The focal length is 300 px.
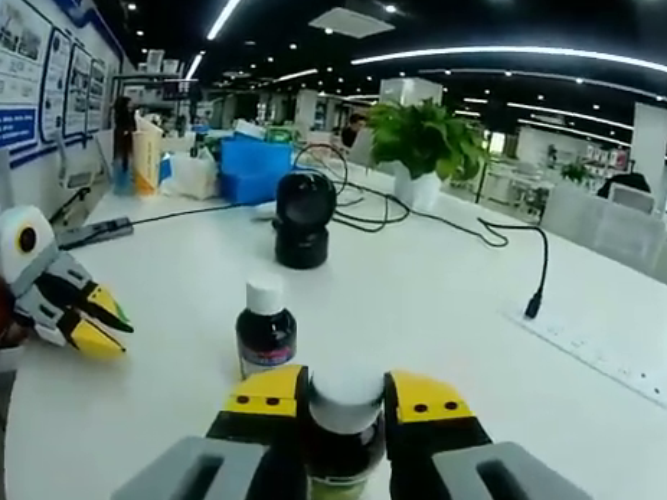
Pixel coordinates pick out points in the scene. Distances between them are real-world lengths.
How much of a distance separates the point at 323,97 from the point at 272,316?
5.643 m

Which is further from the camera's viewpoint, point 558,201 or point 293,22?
point 293,22

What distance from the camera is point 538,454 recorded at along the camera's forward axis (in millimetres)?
163

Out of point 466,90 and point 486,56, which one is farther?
point 466,90

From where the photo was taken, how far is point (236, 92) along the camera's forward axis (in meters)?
5.532

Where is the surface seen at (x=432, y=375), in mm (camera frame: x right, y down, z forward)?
(93, 122, 264)

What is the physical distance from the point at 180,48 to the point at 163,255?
22.114 ft

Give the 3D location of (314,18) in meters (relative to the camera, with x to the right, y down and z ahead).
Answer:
(-0.356, -3.441, 3.581)

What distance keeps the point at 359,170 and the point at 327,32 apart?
4.123 metres

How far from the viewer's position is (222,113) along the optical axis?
5696mm

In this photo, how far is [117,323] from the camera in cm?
20.8

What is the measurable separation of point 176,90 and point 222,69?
1640 millimetres

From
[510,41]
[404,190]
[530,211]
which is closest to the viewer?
[404,190]

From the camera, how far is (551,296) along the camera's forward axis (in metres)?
0.416

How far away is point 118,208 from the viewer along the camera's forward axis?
575 mm

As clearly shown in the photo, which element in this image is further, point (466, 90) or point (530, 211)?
point (466, 90)

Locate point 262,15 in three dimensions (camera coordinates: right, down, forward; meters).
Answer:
(-1.198, -3.611, 3.617)

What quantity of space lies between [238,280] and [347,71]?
5765 mm

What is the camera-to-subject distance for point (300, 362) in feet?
0.894

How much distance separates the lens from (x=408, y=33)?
356.3 centimetres

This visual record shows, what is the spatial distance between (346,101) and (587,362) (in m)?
5.538

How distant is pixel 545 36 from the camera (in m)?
2.352

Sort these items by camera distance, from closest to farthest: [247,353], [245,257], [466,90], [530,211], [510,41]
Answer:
1. [247,353]
2. [245,257]
3. [510,41]
4. [530,211]
5. [466,90]
